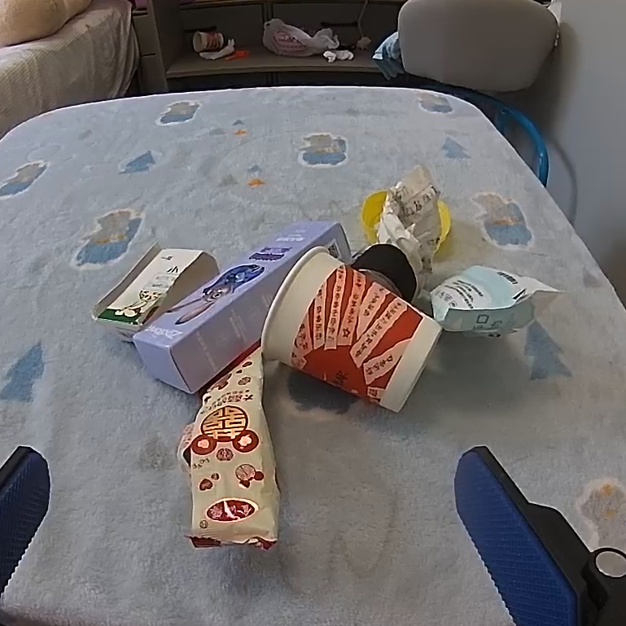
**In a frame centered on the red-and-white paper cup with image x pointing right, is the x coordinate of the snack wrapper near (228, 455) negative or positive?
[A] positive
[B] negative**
B

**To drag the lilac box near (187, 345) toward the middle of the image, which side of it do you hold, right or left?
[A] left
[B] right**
B

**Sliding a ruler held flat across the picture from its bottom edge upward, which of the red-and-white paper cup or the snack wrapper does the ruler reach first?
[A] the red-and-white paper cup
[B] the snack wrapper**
B

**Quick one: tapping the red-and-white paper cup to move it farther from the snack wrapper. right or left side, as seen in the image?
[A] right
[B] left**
B

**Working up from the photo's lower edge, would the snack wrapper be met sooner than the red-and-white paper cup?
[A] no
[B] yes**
B

